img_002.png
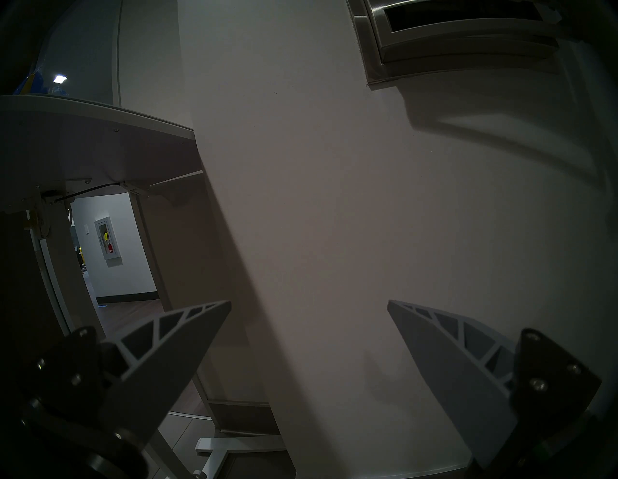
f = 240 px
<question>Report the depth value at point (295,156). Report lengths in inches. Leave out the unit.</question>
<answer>13.7</answer>
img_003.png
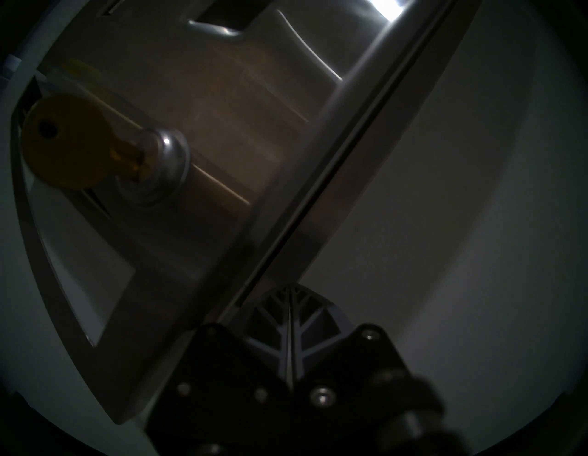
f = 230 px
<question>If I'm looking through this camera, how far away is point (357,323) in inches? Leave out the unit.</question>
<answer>6.5</answer>
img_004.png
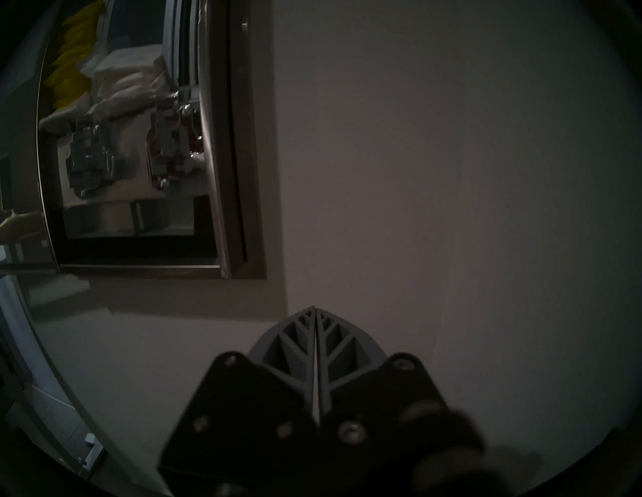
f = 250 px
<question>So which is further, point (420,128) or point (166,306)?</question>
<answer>point (166,306)</answer>
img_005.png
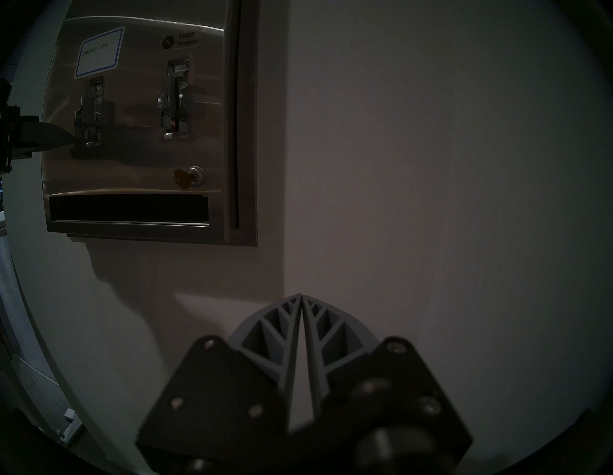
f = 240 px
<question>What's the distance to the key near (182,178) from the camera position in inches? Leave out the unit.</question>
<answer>9.6</answer>
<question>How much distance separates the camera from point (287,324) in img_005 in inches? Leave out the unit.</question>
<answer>3.7</answer>
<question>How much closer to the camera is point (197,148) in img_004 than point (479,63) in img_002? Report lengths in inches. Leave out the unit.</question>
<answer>1.4</answer>
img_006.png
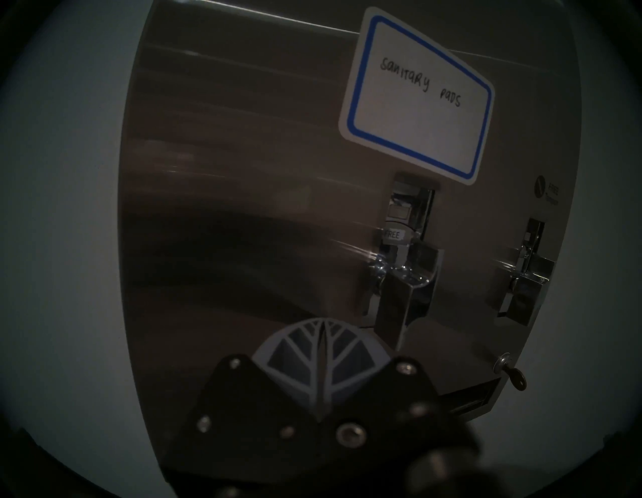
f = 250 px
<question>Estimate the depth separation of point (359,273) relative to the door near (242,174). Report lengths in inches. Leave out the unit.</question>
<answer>1.3</answer>
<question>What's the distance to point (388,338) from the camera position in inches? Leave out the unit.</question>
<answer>4.5</answer>
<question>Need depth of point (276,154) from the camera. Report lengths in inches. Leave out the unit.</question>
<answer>3.7</answer>
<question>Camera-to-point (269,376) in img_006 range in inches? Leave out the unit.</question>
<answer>3.0</answer>
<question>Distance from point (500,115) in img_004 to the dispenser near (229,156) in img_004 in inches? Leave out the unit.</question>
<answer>12.8</answer>
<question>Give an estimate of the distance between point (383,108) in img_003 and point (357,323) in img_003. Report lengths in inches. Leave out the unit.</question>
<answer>6.5</answer>
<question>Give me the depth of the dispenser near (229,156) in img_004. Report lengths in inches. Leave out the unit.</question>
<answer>10.3</answer>
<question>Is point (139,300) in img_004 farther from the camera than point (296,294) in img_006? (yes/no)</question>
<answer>yes</answer>
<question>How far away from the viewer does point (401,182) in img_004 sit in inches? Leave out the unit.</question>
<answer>11.3</answer>
